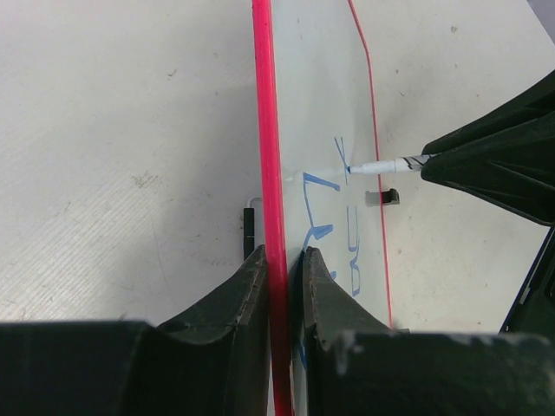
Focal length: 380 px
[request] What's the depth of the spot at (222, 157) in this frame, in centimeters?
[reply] Looking through the camera, the spot at (222, 157) is about 36.1 centimeters away.
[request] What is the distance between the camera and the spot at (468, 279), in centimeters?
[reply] From the viewpoint of this photo, the spot at (468, 279) is 46.1 centimeters away.
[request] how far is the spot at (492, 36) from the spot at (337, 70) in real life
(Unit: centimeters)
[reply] The segment joining the spot at (337, 70) and the spot at (492, 36) has a length of 42.3 centimeters.
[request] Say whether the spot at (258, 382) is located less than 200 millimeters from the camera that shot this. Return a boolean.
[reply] True
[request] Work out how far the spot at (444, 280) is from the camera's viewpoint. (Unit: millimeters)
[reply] In camera coordinates, the spot at (444, 280) has a depth of 446 millimeters.
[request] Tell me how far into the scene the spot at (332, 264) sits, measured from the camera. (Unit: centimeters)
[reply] The range from the camera to the spot at (332, 264) is 18.6 centimeters.
